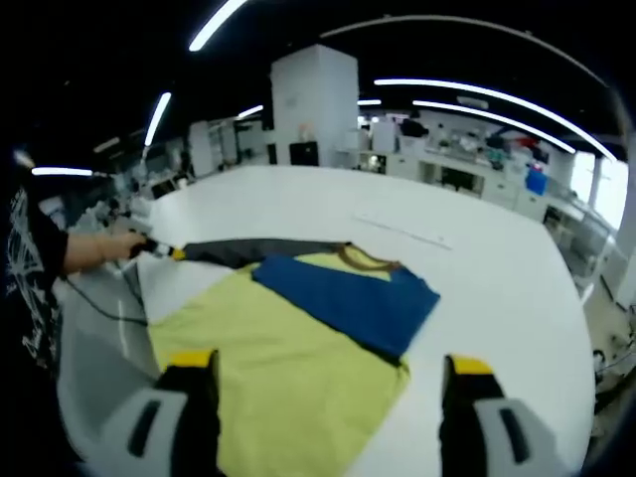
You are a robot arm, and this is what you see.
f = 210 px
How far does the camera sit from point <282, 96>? 244.8 centimeters
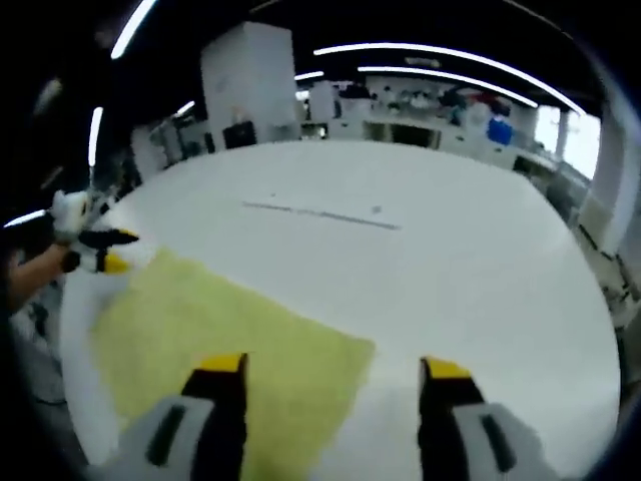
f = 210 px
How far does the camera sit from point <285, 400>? 12.6 centimeters
